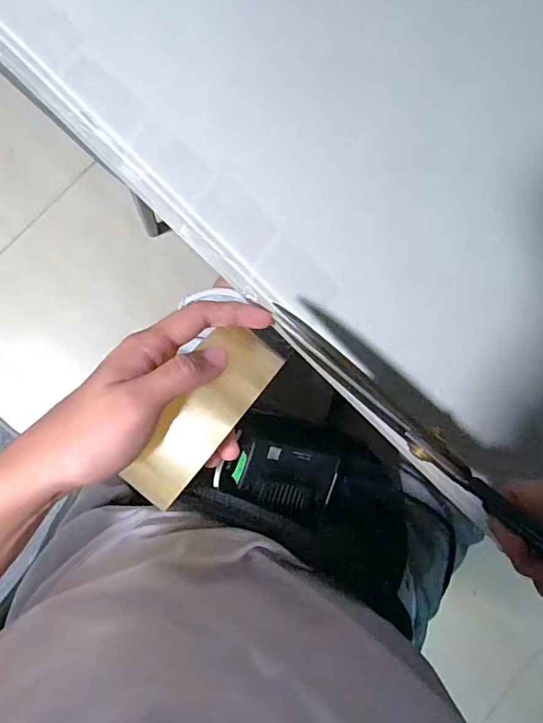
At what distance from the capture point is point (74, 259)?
3.165ft

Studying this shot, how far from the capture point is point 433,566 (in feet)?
1.552

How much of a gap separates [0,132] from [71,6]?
34.67 inches

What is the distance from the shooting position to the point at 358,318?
0.993 ft

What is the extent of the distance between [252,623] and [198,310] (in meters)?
0.182

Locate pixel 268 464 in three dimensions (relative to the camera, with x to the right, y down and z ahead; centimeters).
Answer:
(-0.2, 7.8, 36.2)

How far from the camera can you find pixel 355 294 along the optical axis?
0.303m

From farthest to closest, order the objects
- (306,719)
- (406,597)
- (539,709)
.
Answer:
(539,709) > (406,597) > (306,719)

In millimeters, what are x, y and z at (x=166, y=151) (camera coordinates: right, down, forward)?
(-61, -123, 279)

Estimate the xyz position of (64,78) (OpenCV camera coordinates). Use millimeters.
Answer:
(-118, -161, 271)

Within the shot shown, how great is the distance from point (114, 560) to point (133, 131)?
0.280 meters

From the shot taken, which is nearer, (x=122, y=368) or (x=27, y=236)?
(x=122, y=368)

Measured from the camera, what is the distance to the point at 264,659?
0.249m

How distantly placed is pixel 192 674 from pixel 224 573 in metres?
0.076

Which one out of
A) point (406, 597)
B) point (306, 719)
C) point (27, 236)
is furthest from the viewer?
point (27, 236)

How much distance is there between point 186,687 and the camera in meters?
0.215

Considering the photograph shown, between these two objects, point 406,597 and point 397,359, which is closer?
point 397,359

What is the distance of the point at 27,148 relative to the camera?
99.2cm

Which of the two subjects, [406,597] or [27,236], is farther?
[27,236]

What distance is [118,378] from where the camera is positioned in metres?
0.255

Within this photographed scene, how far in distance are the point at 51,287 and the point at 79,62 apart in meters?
0.780

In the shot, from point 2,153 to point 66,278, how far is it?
0.298 meters

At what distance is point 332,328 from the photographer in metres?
0.299
